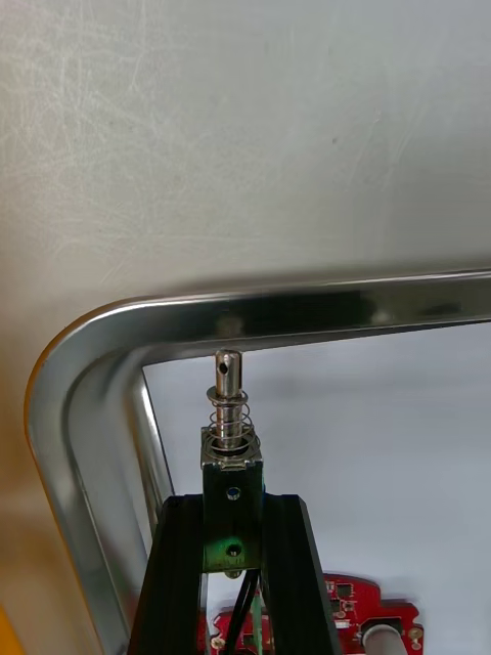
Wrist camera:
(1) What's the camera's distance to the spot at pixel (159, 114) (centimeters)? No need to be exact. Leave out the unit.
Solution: 10
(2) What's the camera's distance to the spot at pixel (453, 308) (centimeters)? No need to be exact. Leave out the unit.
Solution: 9
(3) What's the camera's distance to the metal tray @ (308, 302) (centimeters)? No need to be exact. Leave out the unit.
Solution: 9
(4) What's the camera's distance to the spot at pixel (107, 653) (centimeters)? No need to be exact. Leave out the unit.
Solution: 14
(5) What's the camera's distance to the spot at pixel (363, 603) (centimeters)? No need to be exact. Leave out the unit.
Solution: 17
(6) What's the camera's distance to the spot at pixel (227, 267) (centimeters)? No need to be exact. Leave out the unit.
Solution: 12
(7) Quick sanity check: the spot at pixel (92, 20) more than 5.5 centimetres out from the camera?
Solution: Yes.
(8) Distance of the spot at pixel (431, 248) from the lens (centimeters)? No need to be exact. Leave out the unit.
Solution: 12
